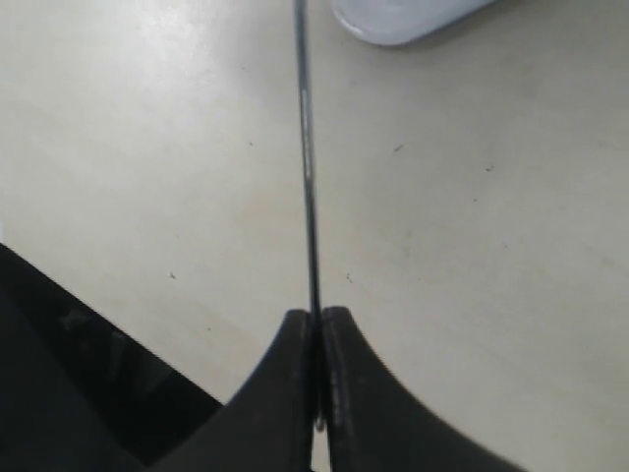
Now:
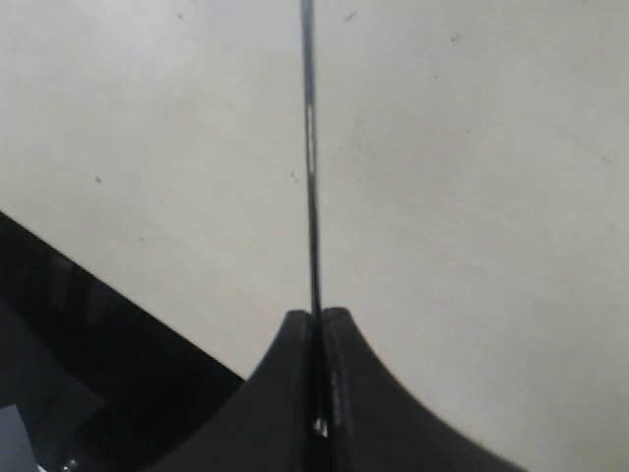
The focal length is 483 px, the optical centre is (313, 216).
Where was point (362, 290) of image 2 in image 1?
[414, 383]
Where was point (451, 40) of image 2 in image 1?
[486, 171]
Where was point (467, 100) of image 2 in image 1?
[503, 220]
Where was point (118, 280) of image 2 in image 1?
[185, 366]
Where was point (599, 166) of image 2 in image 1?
[623, 281]
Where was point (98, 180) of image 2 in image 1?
[172, 276]
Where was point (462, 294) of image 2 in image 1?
[507, 390]
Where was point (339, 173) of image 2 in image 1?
[390, 277]
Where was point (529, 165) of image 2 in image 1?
[561, 278]
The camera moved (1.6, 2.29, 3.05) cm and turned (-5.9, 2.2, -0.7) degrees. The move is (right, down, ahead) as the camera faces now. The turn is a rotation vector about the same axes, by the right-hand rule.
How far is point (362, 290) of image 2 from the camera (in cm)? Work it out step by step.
In image 1: (414, 383)
Lens distortion: small
Without the rotation = (414, 383) rotated by (5.9, -2.2, 0.7) degrees = (390, 329)
Disparity in y = 329 − 290 = 39 px
Pixels from centre = 329 − 216 = 113 px
Depth = (focal length × move down − pixels from centre × move ahead) ÷ disparity = (483 × 2.29 − 113 × 3.05) ÷ 39 = (1106.07 − 344.65) ÷ 39 = 761.42 ÷ 39 = 19.5 cm
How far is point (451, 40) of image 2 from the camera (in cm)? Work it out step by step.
In image 1: (486, 171)
Lens distortion: small
Without the rotation = (486, 171) rotated by (5.9, -2.2, 0.7) degrees = (469, 123)
Disparity in y = 123 − 40 = 83 px
Pixels from centre = 123 − 216 = -93 px
Depth = (focal length × move down − pixels from centre × move ahead) ÷ disparity = (483 × 2.29 − (-93) × 3.05) ÷ 83 = (1106.07 − (-283.65)) ÷ 83 = 1389.72 ÷ 83 = 16.7 cm
